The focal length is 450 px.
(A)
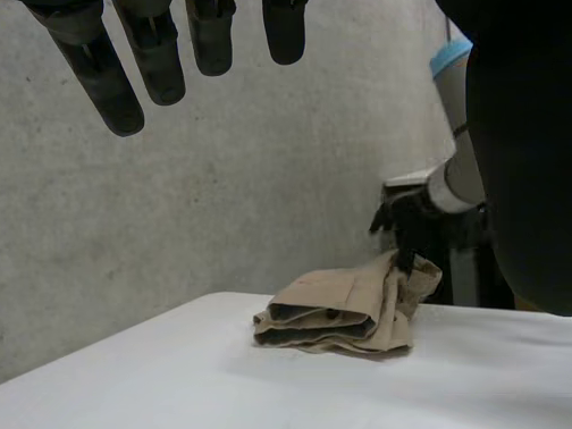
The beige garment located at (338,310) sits 58.6 cm from the camera.
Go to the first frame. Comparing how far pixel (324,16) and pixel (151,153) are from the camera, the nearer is pixel (151,153).
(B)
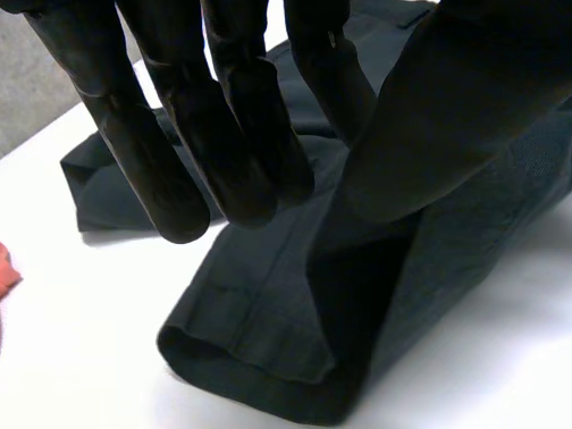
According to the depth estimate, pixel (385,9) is 52.0 cm from the camera.
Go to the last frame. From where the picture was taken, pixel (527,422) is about 19.0 cm away.
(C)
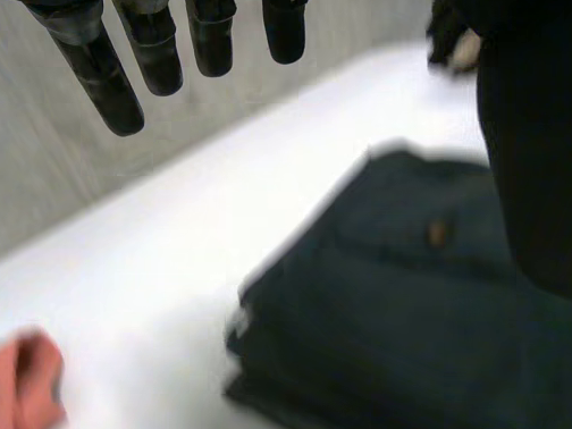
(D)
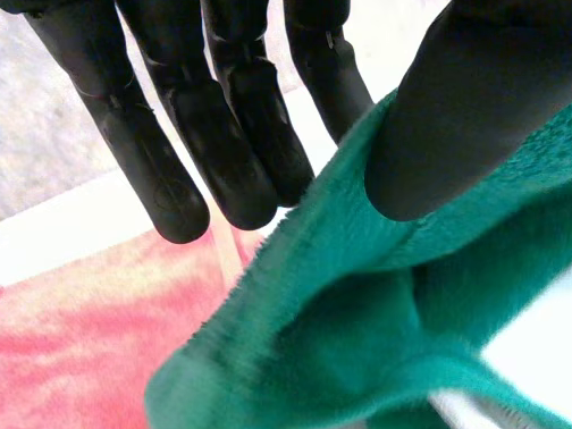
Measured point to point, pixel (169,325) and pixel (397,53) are 69.3 cm apart.
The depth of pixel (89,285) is 32.0 cm.
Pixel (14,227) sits 56.1 cm from the camera.
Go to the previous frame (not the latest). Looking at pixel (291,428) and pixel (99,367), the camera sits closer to pixel (291,428).
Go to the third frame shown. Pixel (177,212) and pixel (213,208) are 5.4 cm apart.
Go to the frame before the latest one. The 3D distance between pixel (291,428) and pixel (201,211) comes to 31.3 cm.
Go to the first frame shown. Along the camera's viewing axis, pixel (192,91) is 98.4 cm out.
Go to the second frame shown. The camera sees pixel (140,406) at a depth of 25.6 cm.
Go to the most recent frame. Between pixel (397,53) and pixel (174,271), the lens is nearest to pixel (174,271).
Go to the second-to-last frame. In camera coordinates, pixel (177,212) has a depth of 52.3 cm.
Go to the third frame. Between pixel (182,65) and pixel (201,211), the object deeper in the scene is pixel (182,65).
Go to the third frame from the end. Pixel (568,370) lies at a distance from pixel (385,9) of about 44.6 cm.
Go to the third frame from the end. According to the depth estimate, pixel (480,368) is 21.3 cm from the camera.
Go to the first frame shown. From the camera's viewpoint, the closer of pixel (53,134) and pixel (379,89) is pixel (53,134).
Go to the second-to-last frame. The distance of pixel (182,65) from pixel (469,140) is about 45.7 cm.
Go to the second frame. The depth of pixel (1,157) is 72.6 cm.
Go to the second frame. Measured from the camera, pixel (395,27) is 48.0 cm away.
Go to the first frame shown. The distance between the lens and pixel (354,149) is 158.4 cm.
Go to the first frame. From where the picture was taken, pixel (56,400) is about 56.9 cm away.
